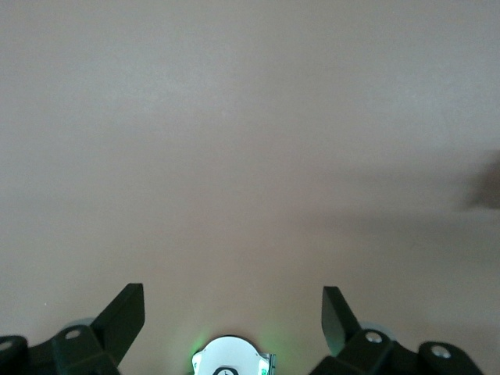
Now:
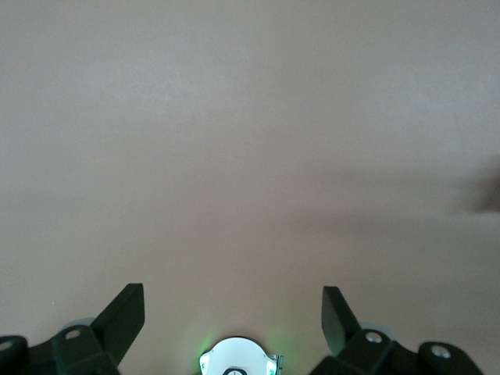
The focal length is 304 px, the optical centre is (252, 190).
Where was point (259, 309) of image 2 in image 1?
[251, 308]
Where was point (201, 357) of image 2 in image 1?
[194, 356]
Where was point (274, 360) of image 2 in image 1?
[267, 359]
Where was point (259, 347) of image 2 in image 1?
[251, 346]
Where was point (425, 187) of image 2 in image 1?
[414, 183]
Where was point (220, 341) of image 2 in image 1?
[212, 340]
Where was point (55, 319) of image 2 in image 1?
[48, 320]
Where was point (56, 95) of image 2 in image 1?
[45, 97]
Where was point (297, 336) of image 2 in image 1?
[289, 334]
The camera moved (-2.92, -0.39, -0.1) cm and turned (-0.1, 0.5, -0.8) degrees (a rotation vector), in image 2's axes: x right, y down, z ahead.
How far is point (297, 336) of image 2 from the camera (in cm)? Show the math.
Same point in image 1: (289, 334)
Lens distortion: small
Corrected for the turn = (289, 334) rotated by (0.1, -0.5, 0.8) degrees = (284, 334)
Shift in x = 284 - 297 = -13 px
Pixels from centre = 284 - 252 = 32 px
Depth = (focal length * move right - pixels from centre * move ahead) / shift = (304 * (-2.92) - 32 * (-0.1)) / (-13) = (-887.68 - (-3.2)) / (-13) = -884.48 / (-13) = 68.0 cm
